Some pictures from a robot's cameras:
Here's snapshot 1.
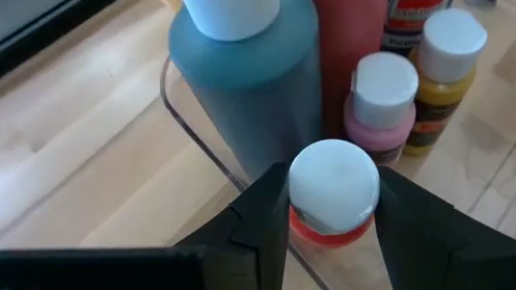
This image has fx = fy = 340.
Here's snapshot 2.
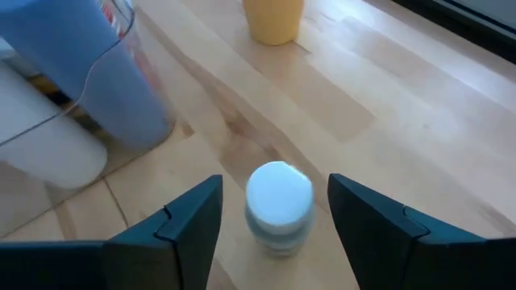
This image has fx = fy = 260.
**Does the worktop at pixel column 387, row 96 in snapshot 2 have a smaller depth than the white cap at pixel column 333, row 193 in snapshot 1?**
No

